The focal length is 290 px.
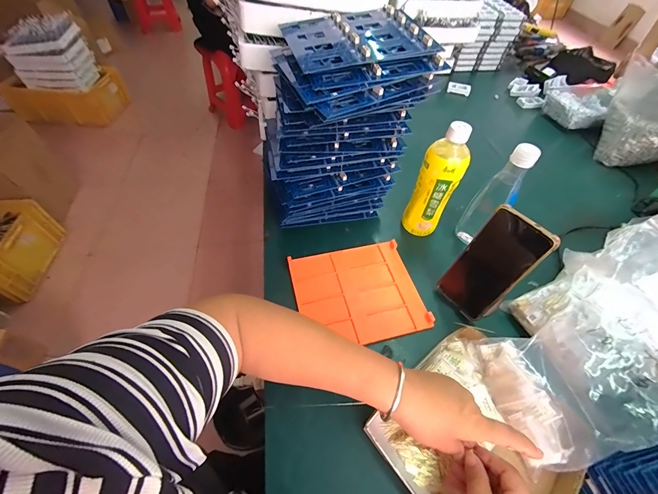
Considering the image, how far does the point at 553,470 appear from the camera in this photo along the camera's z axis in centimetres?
32.9

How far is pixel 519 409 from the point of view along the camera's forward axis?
0.356 metres

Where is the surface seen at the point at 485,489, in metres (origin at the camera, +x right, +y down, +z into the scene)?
(0.149, 0.230, 0.276)

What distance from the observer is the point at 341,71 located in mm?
391

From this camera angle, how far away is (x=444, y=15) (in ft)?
2.632

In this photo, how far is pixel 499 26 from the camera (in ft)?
2.966

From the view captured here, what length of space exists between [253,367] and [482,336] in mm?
316

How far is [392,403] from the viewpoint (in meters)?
0.287

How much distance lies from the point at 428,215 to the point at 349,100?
240mm

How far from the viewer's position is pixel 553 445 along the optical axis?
0.333 m

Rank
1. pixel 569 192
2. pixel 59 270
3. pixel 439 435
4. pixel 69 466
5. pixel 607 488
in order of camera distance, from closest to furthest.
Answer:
1. pixel 69 466
2. pixel 439 435
3. pixel 607 488
4. pixel 569 192
5. pixel 59 270

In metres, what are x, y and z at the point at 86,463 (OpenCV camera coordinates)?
(-0.118, 0.105, 0.141)

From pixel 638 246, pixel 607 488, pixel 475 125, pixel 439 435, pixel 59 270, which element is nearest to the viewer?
pixel 439 435

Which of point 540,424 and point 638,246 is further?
point 638,246

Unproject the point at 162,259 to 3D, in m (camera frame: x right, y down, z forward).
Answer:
(-0.995, 0.071, 1.725)

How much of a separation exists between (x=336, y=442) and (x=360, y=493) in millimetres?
54

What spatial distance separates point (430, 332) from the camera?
0.442 meters

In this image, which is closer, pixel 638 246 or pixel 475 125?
pixel 638 246

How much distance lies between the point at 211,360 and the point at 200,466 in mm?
74

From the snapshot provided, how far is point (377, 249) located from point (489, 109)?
27.39 inches

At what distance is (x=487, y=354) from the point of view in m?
0.397

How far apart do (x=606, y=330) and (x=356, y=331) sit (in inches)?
12.75

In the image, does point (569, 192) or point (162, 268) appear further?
point (162, 268)
